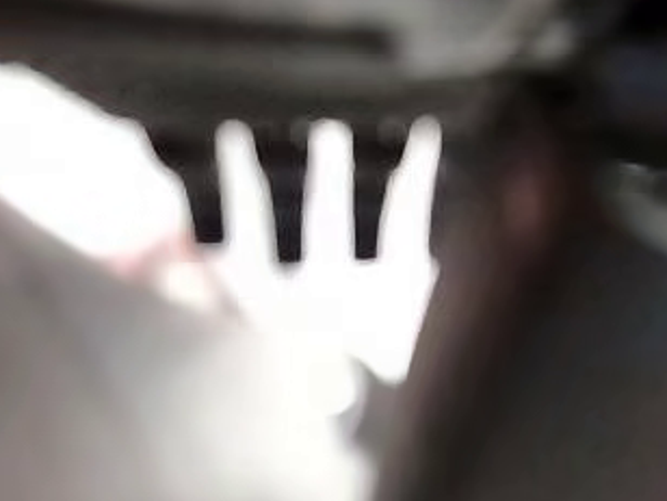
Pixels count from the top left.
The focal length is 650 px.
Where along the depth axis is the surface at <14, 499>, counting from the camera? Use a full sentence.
The distance from the camera to the surface at <14, 499> is 5.4 cm.
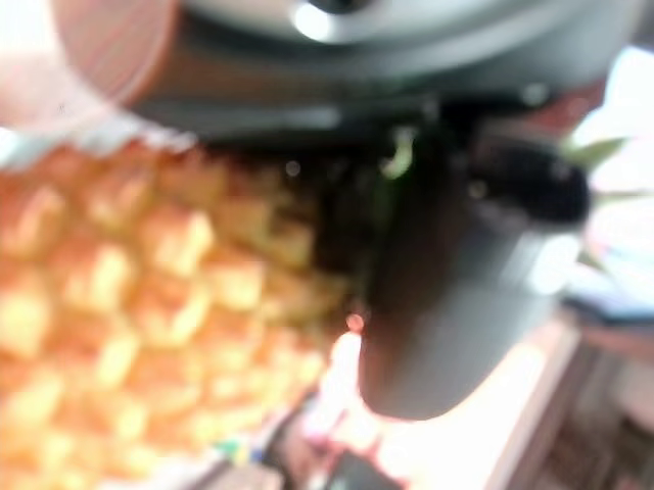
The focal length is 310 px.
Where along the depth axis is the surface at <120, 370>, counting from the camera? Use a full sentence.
The distance from the camera to the surface at <120, 370> is 7.5 cm.
